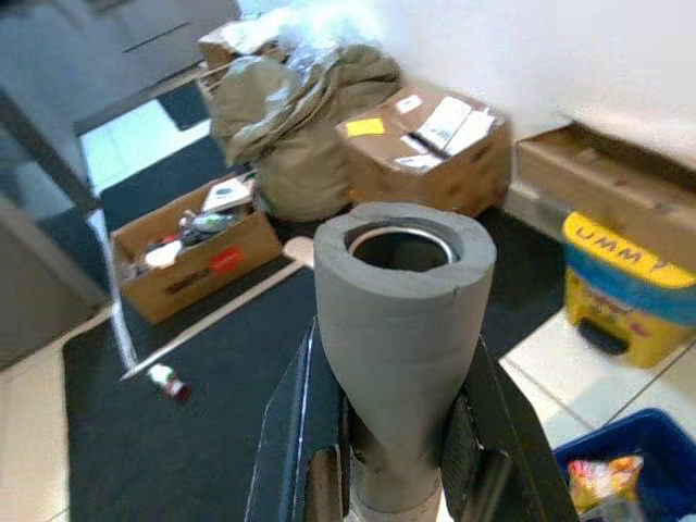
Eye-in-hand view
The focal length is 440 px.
Which one is more distant from the lens: the point at (647, 220) or the point at (352, 313)?
(A) the point at (352, 313)
(B) the point at (647, 220)
=> (B)
what's the real distance the grey foam grip @ (402, 286) to the point at (355, 219)
(A) 0.9 in
(B) 1.8 in
=> (A)
Is the distance from the camera to the point at (486, 99) greater than the distance to the grey foam grip @ (402, 286)?
(A) Yes
(B) No
=> (A)
Identify the one closer to the camera: the point at (355, 219) or the point at (604, 216).
(A) the point at (355, 219)
(B) the point at (604, 216)
=> (A)
